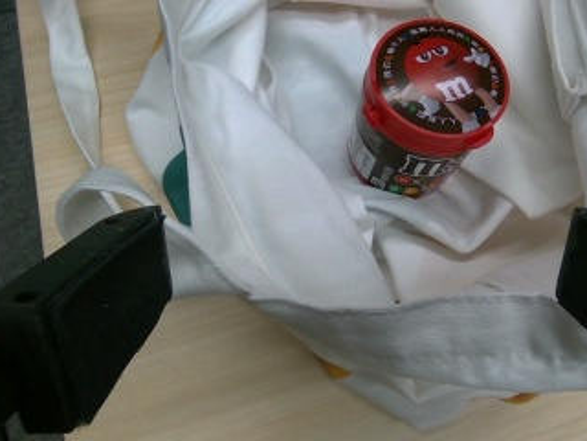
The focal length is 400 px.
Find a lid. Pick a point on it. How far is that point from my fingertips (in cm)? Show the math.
Where the fingertips would meet: pixel (371, 227), depth ≈ 11.2 cm
Lid: pixel (437, 78), depth ≈ 17.3 cm
Forward = object depth − fingertip depth = 17.3 − 11.2 = 6.1 cm
Right of the fingertips ≈ 3.4 cm
Down from the fingertips ≈ -6.4 cm
Total distance = √(forward² + right² + down²) = √(6.1² + 3.4² + (-6.4)²) = 9.5 cm
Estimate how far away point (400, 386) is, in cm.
19.3
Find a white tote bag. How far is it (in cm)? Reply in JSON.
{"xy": [408, 282], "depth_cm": 20.8}
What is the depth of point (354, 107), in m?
0.26
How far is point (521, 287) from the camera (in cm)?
17.3
